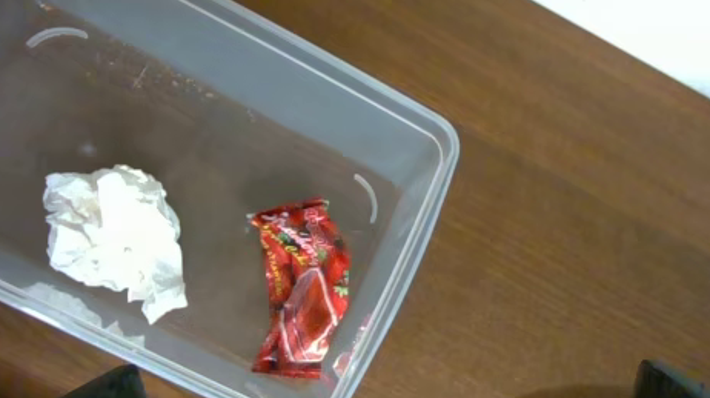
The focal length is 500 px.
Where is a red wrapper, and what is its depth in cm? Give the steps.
Location: (305, 251)
Edge pixels: (300, 203), (301, 377)
Size in the image = √((301 - 300)² + (377 - 203)²) = 174 px
Actual size ≈ 10.9 cm
Distance = focal length × actual size / size in the image = 500 × 10.9 / 174 = 31.3 cm
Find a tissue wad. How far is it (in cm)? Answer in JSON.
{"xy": [112, 248], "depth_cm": 29.4}
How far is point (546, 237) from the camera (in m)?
0.39
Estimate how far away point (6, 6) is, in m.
0.33
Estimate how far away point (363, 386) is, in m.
0.34
